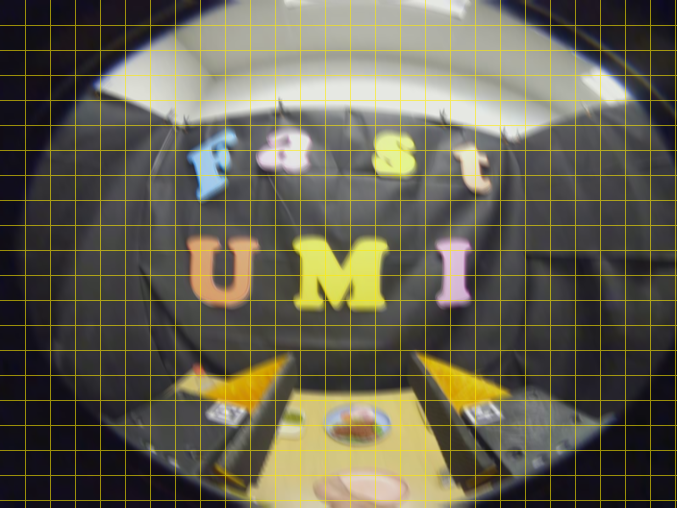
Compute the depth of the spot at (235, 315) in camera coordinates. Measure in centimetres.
Approximately 78.6 cm.
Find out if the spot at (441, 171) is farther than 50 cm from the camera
Yes.
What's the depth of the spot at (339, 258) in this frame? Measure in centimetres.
Approximately 84.0 cm.
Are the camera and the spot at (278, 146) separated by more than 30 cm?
Yes.
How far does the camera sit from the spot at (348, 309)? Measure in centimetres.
Approximately 82.1 cm.
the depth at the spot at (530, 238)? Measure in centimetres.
Approximately 80.0 cm.
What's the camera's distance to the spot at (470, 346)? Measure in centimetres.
Approximately 82.5 cm.
